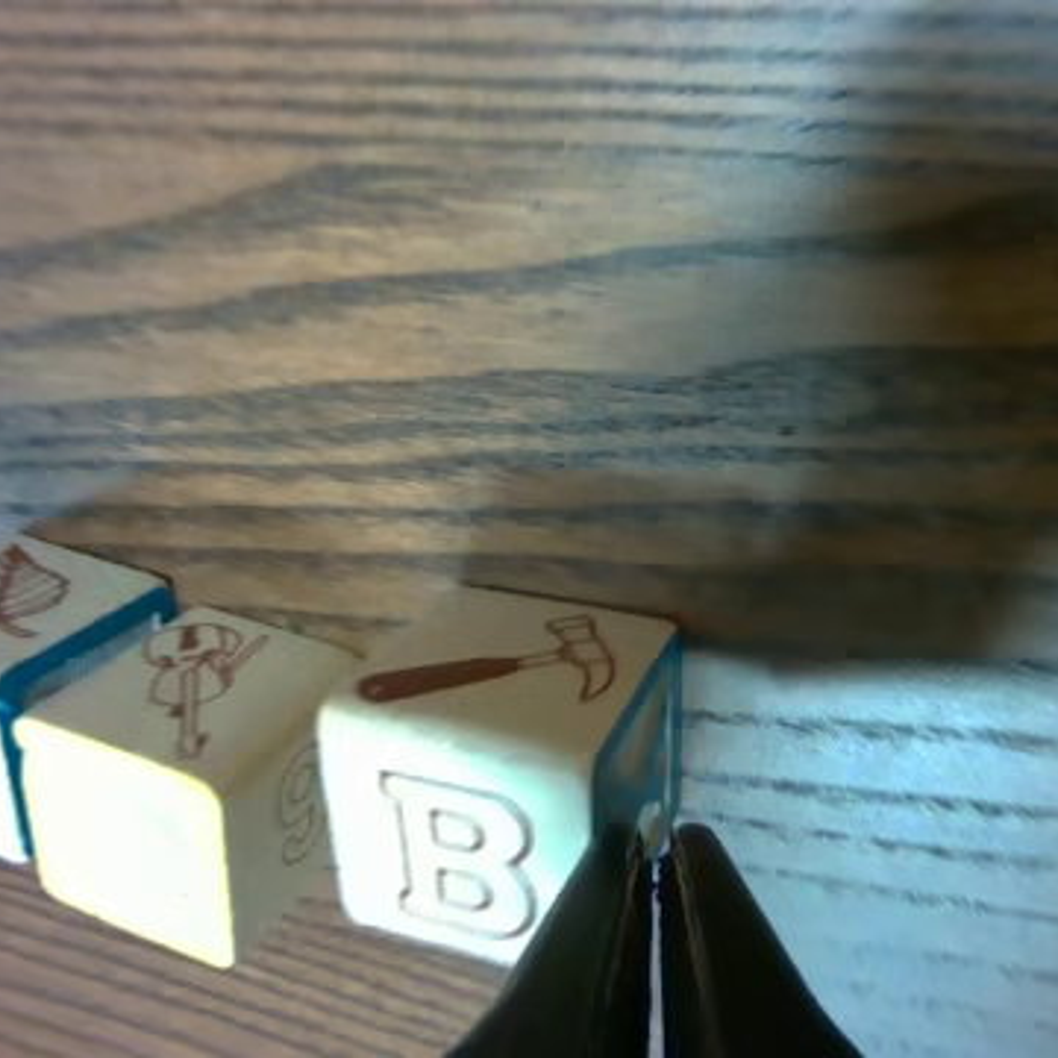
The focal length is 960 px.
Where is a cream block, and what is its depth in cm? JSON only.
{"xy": [171, 753], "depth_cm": 11.0}
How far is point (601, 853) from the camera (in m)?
0.084
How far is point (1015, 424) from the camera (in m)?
0.094
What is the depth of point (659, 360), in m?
0.103
